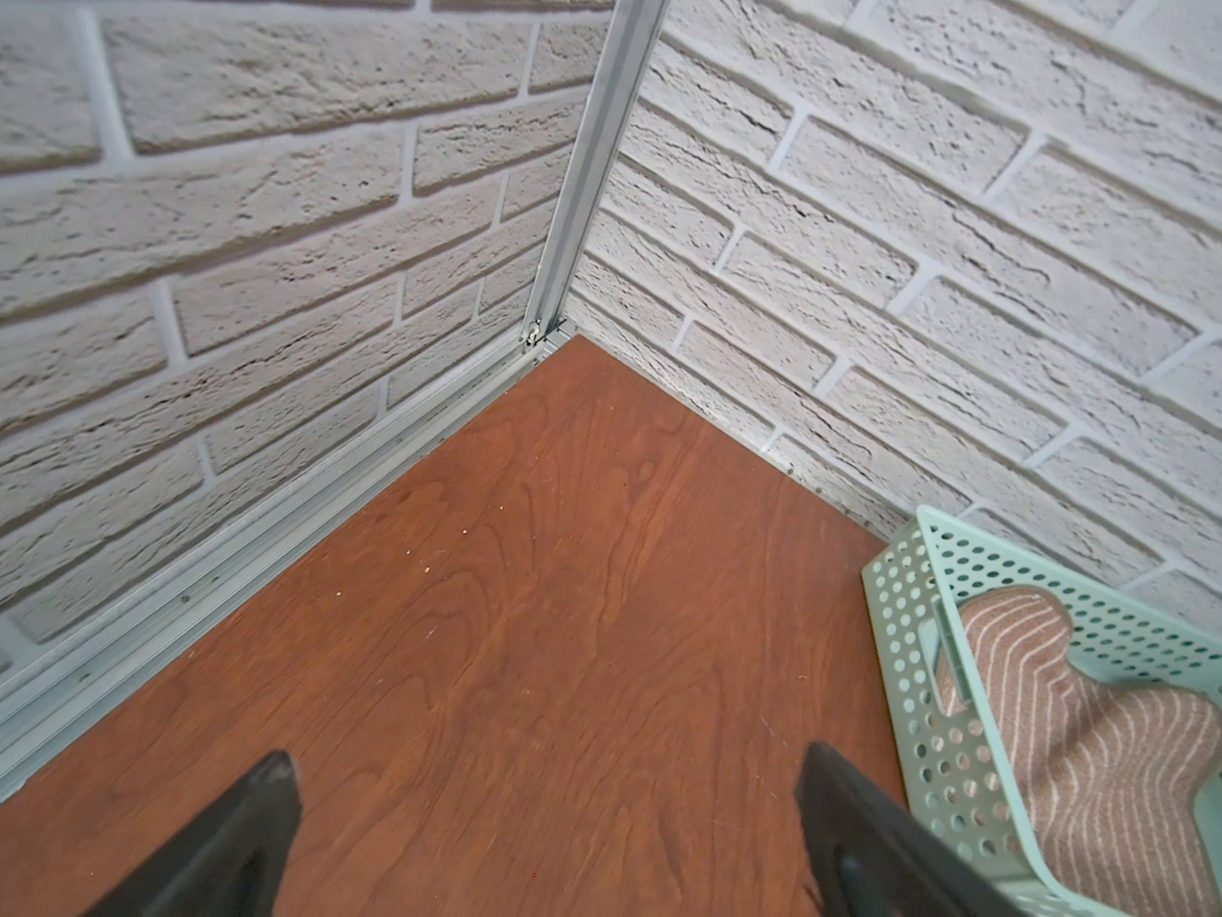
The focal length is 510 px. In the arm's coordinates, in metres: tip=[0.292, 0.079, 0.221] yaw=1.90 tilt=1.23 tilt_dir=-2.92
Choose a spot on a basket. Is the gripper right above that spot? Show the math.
Basket: pixel (932, 737)
Spot straight below the gripper: (418, 887)
Error right in the image ≈ 0.313 m
Error up in the image ≈ 0.078 m
Image right, in the arm's axes = (cos(yaw), sin(yaw)) = (cos(1.90), sin(1.90)) = (-0.323, 0.946)
Image up, in the arm's axes = (-sin(yaw), cos(yaw)) = (-0.946, -0.323)
Move = error right × image right + error up × image up = 0.313 × (-0.323, 0.946) + 0.078 × (-0.946, -0.323) = (-0.175, 0.271) m
Target = tip + move = (0.292, 0.079) + (-0.175, 0.271) = (0.117, 0.350) m
Length of the move = √((-0.175)² + 0.271²) = 0.323 m
Lined up (within 0.02 m)? 0.323 ≥ 0.02, so no
